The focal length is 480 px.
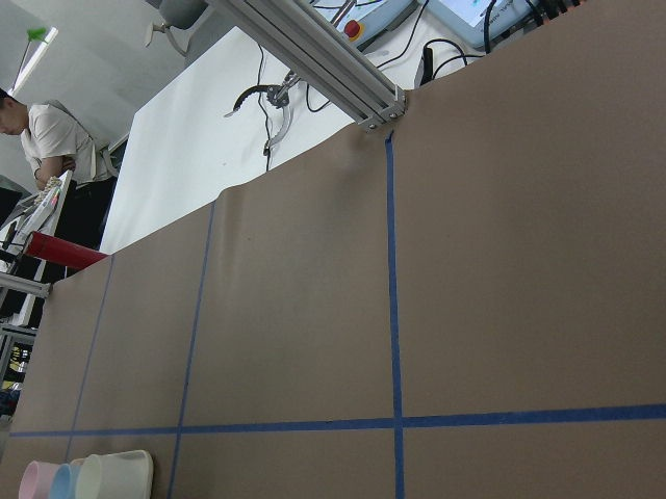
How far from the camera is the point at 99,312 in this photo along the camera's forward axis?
107.6 centimetres

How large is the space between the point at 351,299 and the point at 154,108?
1.30 metres

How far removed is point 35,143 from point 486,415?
2.64 metres

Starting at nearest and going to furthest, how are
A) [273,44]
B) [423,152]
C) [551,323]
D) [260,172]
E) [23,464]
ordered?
[551,323], [273,44], [423,152], [260,172], [23,464]

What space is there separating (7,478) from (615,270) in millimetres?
1351

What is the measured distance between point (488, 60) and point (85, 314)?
1022mm

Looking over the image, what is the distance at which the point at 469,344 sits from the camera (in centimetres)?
45.4

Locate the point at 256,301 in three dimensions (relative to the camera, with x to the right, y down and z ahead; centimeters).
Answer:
(-11.3, 7.9, 69.9)

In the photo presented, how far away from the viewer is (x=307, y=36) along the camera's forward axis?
1.668 feet

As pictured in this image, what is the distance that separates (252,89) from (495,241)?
27.17 inches

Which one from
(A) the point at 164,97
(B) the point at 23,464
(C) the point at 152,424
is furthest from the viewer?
(A) the point at 164,97

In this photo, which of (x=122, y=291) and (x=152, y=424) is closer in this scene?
(x=152, y=424)

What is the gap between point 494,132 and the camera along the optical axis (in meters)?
0.51

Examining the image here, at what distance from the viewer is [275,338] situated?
0.65 meters

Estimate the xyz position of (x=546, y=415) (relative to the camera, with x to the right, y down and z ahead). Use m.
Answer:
(0.172, 0.136, 0.389)

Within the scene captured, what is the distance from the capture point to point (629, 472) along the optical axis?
340mm

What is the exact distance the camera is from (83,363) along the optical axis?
1044 mm

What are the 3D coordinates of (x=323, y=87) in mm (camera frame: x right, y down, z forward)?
(-13, -192, 576)

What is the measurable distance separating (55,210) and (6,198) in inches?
6.92

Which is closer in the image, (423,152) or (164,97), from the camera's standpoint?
(423,152)

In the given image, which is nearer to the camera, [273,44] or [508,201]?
[508,201]

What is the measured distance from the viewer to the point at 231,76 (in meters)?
1.26

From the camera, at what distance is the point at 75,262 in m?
1.29
